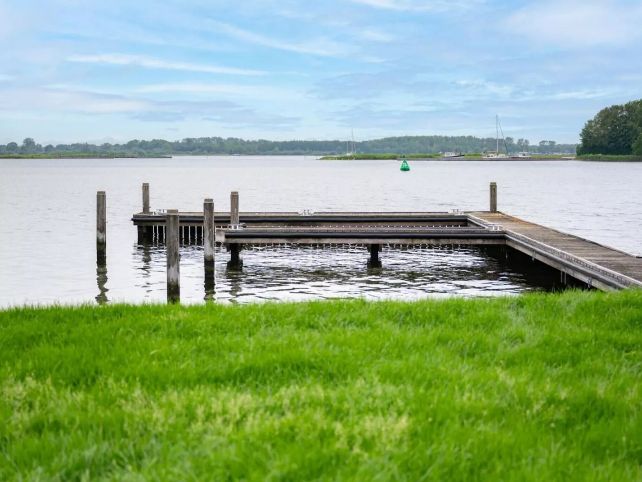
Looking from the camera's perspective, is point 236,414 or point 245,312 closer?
point 236,414

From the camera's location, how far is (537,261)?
24.5 meters

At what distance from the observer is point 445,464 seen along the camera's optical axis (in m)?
4.49

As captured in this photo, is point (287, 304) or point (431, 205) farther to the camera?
point (431, 205)

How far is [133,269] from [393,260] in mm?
9185

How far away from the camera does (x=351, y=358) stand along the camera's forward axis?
6.72 meters

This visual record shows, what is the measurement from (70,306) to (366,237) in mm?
14737

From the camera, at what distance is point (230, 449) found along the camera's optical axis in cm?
466

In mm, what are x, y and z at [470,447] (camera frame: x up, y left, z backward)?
(-1368, -988, -4699)

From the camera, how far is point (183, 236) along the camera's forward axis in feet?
96.6

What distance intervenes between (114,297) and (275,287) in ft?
14.7

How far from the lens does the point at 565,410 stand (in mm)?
5470

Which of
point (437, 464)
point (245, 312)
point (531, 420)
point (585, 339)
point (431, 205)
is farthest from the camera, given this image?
point (431, 205)

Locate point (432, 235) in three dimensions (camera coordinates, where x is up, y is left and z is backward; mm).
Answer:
(181, -3590, -22961)

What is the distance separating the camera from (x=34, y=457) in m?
4.73

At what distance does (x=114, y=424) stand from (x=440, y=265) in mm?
20569

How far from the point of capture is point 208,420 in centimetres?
530

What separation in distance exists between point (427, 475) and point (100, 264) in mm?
22469

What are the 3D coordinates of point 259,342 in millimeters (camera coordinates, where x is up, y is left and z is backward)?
(-1046, 630, -7355)

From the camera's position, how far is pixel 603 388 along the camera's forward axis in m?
5.85

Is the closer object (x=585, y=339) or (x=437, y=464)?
(x=437, y=464)

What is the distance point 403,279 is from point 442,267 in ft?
9.66

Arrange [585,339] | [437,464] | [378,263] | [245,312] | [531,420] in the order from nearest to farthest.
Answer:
1. [437,464]
2. [531,420]
3. [585,339]
4. [245,312]
5. [378,263]
